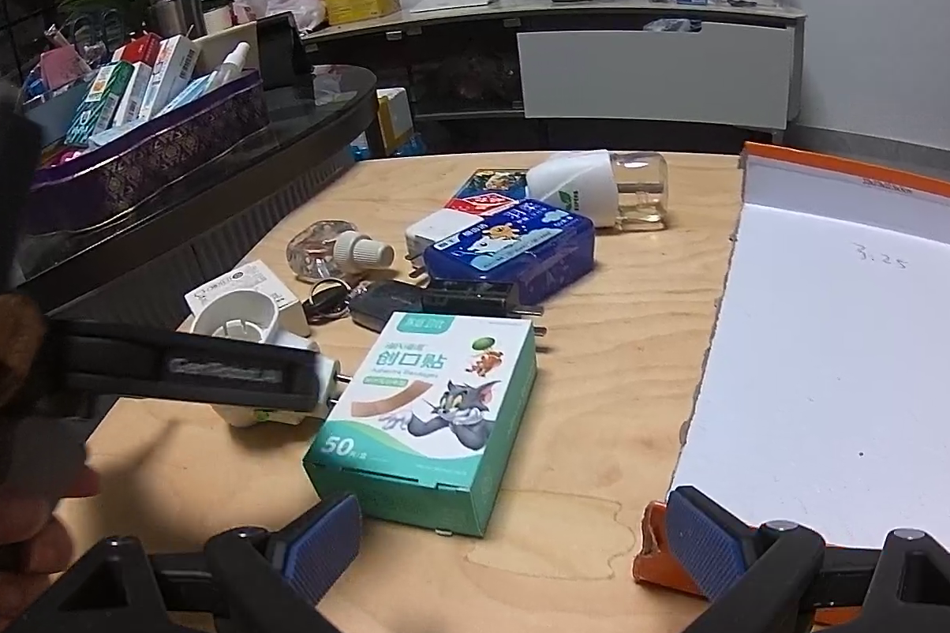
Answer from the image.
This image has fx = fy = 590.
1. If the orange-rimmed cardboard tray located at column 910, row 361 were shoved to the right across the picture, would it head toward the middle or the edge? Return JSON.
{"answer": "the edge"}
2. Would the orange-rimmed cardboard tray located at column 910, row 361 mostly fit inside a crop of the image's right half? Return JSON.
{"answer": "yes"}
